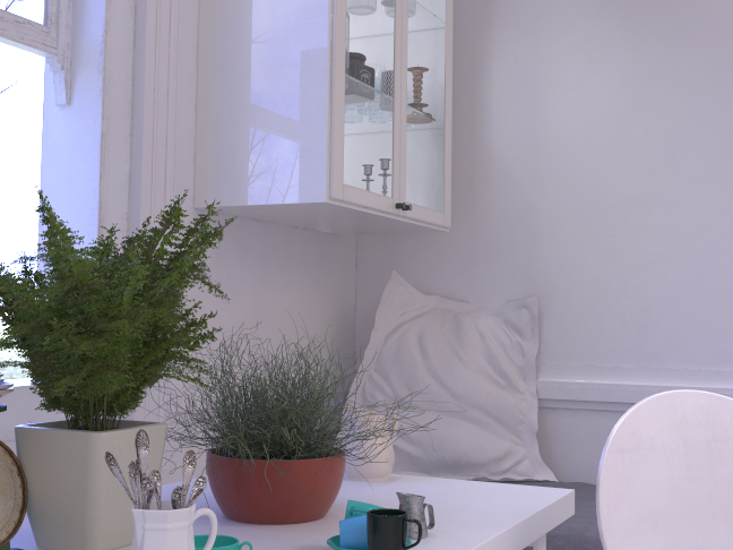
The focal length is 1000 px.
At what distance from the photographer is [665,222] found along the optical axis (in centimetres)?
298

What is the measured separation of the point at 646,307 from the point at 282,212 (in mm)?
1146

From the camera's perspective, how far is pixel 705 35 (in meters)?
2.96

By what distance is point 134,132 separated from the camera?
2407mm

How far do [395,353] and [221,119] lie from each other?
96 centimetres

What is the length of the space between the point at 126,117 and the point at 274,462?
1.12 m

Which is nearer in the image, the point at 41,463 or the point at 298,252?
the point at 41,463

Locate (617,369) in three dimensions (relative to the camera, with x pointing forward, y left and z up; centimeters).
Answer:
(302, -75, -28)

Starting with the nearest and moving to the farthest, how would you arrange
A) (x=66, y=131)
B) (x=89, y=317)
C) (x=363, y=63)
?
(x=89, y=317)
(x=66, y=131)
(x=363, y=63)

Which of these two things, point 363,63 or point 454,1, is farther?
point 454,1

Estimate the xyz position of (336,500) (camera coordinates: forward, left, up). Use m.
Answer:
(1.86, 0.06, -0.42)

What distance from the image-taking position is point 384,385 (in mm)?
3081

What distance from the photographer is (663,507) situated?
1.65 meters

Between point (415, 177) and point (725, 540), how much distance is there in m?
1.48

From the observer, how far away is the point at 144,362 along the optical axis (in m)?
1.46

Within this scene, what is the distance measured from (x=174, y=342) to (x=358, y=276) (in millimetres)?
1873

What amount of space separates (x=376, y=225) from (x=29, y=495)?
1.69 metres

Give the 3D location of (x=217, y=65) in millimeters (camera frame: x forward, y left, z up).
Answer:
(2567, 381, 538)

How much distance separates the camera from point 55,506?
1.42 metres

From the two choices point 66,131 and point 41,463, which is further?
point 66,131

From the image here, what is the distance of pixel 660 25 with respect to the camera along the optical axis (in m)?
3.02

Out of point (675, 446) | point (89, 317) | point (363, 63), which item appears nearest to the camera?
point (89, 317)

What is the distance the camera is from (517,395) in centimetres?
309
